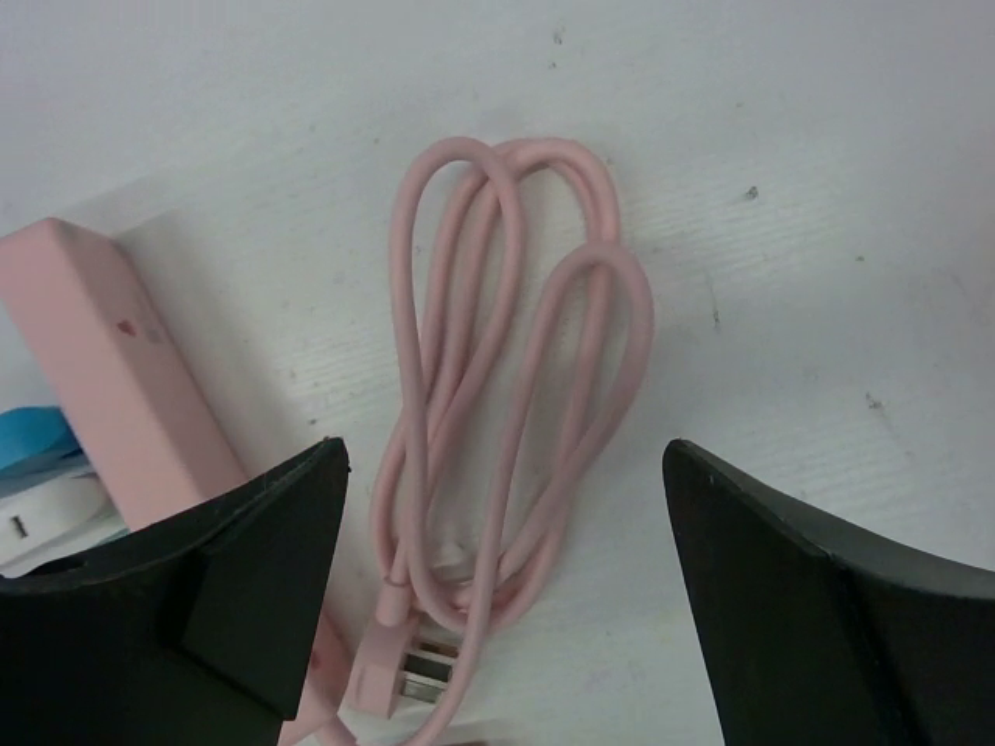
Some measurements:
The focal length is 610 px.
Is the pink socket strip @ (446, 369) currently left of the gripper? Format: JSON Answer: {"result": true}
right or left: where does the pink power strip @ (78, 302) have to go to get to the pink socket strip @ (446, 369)? Format: JSON Answer: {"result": "right"}
